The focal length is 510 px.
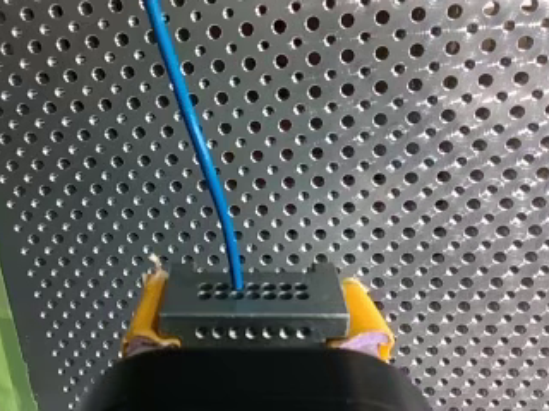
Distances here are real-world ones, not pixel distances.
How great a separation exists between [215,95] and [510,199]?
20.3 cm

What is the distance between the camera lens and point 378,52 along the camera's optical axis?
32.1cm

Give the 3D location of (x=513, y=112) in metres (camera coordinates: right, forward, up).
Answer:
(0.145, 0.326, 0.057)

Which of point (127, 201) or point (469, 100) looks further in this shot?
point (127, 201)

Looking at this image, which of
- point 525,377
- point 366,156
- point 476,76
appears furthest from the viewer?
point 525,377

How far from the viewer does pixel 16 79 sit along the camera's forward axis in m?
0.35

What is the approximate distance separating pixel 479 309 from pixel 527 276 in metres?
0.04

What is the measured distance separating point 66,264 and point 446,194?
28.8 cm

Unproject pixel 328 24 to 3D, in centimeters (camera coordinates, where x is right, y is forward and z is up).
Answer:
(3.2, 31.3, 10.7)

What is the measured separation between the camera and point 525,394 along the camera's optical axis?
40.7 centimetres

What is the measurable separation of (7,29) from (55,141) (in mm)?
76

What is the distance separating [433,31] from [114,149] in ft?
0.72

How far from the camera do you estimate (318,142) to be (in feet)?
1.12

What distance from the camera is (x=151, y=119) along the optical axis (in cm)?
34.8

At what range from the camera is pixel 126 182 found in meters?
0.36

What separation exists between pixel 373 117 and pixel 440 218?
0.277ft

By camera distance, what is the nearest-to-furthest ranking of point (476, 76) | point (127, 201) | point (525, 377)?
point (476, 76)
point (127, 201)
point (525, 377)

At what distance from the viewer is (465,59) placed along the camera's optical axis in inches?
12.37

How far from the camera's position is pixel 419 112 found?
1.078 ft

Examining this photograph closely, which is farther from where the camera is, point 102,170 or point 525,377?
point 525,377

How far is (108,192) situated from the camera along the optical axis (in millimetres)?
369

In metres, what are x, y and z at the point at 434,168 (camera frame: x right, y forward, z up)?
(0.103, 0.342, 0.024)

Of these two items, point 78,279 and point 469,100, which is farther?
point 78,279
